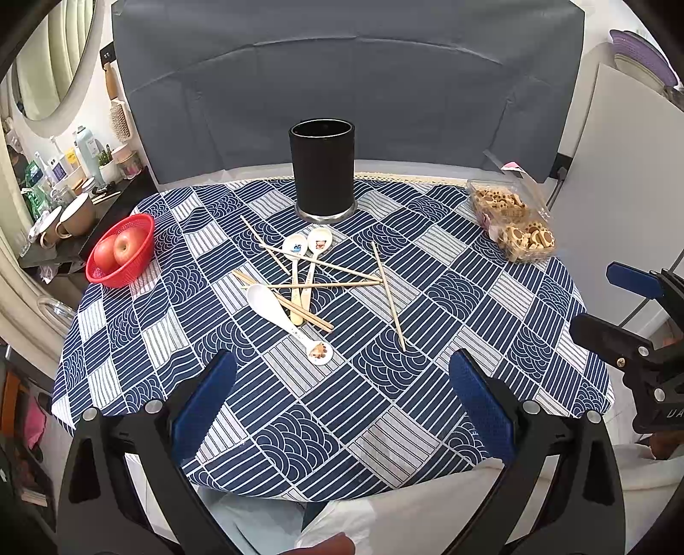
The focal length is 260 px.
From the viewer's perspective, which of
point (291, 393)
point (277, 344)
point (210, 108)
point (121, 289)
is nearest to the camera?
point (291, 393)

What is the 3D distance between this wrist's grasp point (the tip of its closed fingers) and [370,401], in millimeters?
176

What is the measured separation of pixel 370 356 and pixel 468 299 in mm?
172

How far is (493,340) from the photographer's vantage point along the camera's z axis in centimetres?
31.0

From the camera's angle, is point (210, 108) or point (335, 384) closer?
point (335, 384)

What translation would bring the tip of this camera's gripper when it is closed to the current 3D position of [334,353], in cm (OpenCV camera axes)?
(-0.7, 5.7, 17.8)

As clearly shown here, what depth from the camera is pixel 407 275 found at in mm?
383

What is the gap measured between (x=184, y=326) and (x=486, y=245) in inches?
20.23

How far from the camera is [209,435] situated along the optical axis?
0.23 m

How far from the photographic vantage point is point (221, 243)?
0.43 m

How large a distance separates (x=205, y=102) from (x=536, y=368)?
0.81 meters

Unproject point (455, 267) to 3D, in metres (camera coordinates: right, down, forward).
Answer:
(0.182, -0.017, 0.390)

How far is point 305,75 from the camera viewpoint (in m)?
0.42

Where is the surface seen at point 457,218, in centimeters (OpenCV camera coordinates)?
(22.9, -11.5, 47.1)

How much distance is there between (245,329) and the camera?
1.072 ft

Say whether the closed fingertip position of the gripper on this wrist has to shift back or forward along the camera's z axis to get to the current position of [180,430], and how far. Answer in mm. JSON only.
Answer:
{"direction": "back", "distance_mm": 71}

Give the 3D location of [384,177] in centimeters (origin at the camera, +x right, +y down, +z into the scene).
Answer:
(9.8, -22.5, 55.8)

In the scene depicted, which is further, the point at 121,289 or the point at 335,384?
the point at 121,289

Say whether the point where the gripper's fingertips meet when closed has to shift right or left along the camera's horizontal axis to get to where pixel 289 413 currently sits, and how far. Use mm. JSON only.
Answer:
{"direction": "left", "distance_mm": 57}

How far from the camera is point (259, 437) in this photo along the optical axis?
9.47 inches

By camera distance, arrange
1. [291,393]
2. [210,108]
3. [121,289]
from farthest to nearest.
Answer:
[210,108] > [121,289] > [291,393]

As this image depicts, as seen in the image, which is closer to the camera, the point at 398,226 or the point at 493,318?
the point at 493,318

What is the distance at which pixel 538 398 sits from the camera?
0.25 meters

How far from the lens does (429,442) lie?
234 mm

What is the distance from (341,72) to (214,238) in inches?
16.57

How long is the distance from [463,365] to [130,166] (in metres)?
0.81

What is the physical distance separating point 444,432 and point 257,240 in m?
0.40
